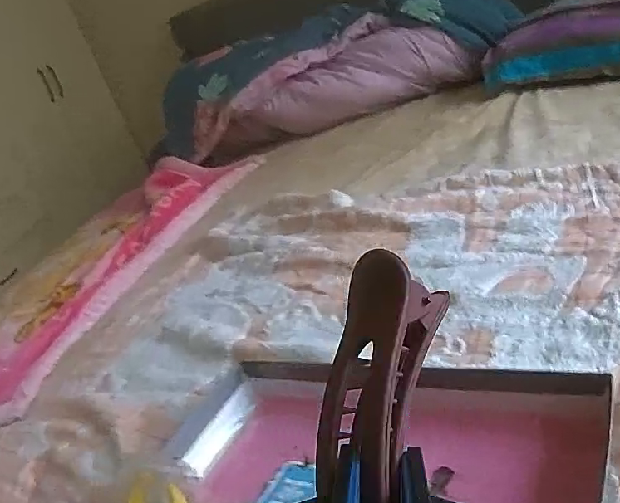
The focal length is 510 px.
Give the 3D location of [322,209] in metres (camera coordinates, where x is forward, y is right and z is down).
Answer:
(0.721, 0.017, -0.059)

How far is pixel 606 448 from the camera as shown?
0.237 metres

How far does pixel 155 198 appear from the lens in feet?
4.188

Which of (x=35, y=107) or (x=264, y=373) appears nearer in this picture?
(x=264, y=373)

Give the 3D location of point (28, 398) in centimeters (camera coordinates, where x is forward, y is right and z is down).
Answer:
(65.2, -42.4, 19.5)

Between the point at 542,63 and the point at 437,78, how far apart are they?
0.301 metres

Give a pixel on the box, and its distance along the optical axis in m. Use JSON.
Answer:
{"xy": [517, 448], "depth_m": 0.272}

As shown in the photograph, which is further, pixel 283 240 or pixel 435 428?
pixel 283 240

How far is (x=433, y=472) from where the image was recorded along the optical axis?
0.285m

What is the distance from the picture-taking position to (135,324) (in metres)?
0.694

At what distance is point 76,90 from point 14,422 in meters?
2.521

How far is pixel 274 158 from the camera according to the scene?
1298mm

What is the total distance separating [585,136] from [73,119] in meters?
2.668

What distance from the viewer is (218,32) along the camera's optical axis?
7.254 ft

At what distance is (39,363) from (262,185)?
576mm

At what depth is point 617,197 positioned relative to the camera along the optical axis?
48.1 centimetres

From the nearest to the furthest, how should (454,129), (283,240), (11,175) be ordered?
(283,240), (454,129), (11,175)

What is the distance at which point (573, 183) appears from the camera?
54.1 cm
